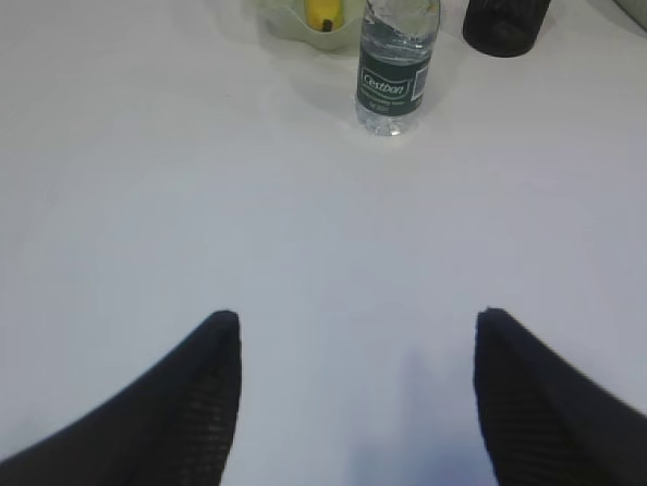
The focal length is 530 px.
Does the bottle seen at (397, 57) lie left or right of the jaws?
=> Right.
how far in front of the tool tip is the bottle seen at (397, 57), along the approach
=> Roughly 33.0 cm.
